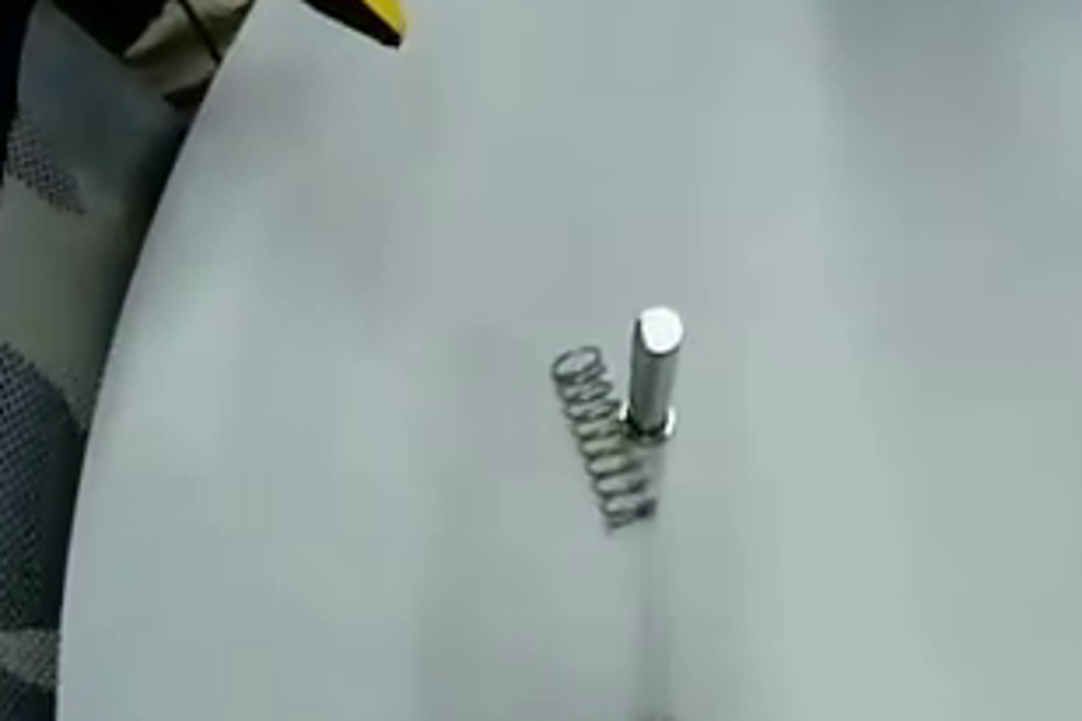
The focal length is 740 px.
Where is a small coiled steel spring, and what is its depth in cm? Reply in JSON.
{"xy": [611, 456], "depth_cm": 21.6}
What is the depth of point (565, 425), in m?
0.22
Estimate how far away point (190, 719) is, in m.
0.18
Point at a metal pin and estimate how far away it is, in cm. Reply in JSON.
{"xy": [660, 334], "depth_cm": 16.7}
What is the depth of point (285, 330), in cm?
22.8
